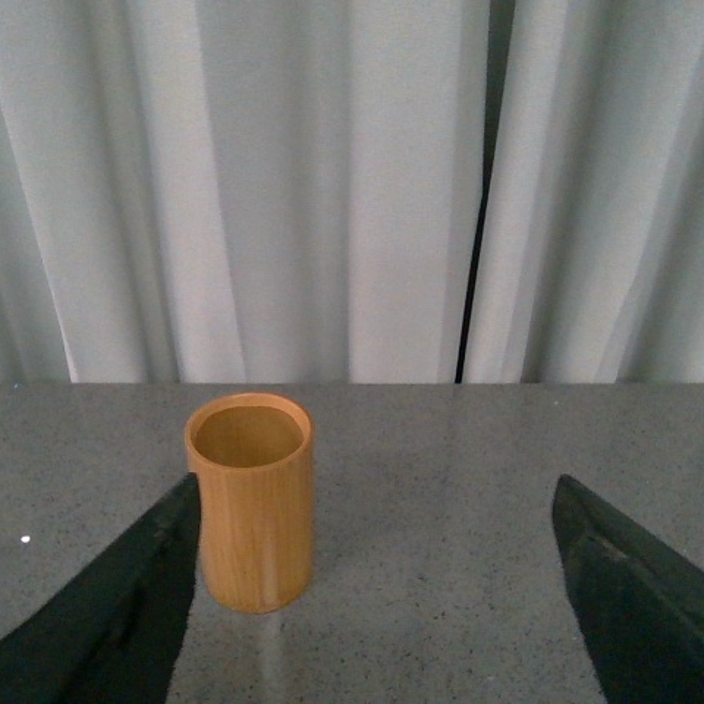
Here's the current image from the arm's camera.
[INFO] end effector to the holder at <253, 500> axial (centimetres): 17.6
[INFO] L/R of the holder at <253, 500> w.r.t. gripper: left
